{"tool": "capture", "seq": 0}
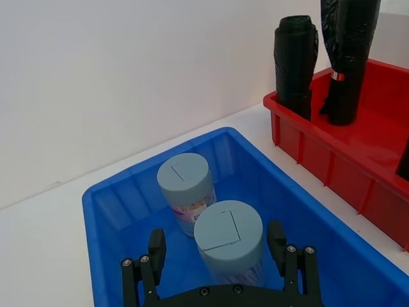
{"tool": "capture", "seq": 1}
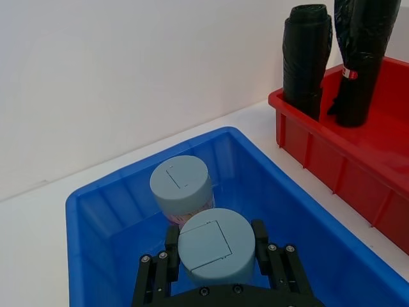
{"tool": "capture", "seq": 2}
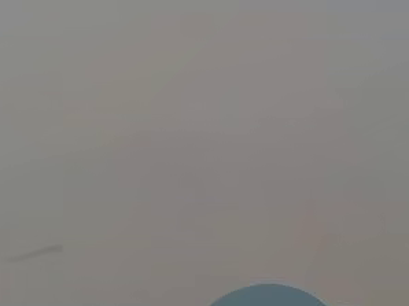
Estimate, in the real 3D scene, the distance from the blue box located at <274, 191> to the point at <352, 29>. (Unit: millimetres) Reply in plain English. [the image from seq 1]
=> It comes to 204 millimeters.
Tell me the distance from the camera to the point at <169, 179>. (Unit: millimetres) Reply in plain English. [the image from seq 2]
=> The camera is 428 millimeters from the point at <169, 179>.
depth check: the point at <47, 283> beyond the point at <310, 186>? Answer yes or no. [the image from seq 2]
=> no
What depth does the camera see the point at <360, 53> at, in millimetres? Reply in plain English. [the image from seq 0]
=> The camera is 296 millimeters from the point at <360, 53>.
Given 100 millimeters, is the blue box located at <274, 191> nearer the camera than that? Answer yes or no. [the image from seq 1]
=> no
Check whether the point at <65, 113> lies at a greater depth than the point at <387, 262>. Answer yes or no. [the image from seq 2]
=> no
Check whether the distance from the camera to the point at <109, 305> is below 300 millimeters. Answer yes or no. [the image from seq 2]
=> no
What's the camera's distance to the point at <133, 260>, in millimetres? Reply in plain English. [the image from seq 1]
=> It's 242 millimeters away.
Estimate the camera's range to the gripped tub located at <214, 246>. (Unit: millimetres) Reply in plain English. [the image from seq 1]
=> 164 millimeters from the camera.
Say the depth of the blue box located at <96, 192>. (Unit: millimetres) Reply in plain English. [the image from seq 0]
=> Looks like 249 millimeters.
